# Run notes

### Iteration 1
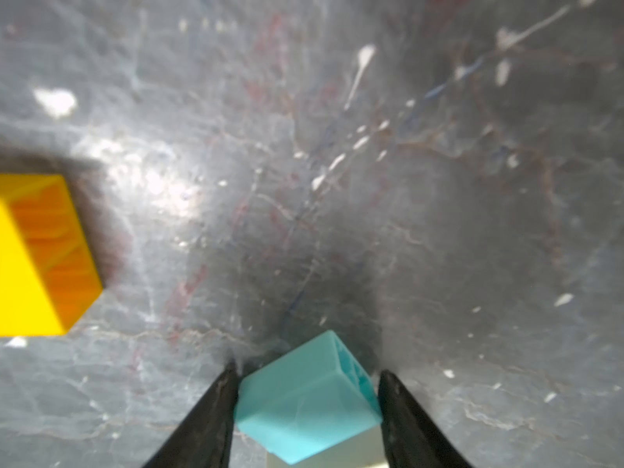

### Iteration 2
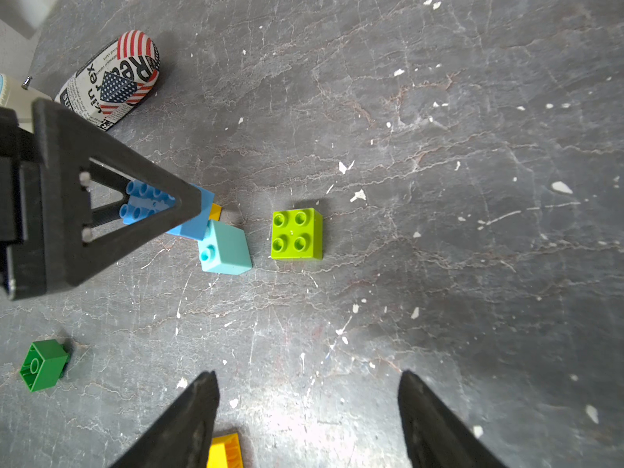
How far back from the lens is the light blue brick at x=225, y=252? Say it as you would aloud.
seven inches
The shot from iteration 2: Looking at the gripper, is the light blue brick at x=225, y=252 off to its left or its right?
left
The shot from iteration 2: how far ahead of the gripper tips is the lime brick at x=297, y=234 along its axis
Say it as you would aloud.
four inches
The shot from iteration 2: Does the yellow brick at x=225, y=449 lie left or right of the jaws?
left
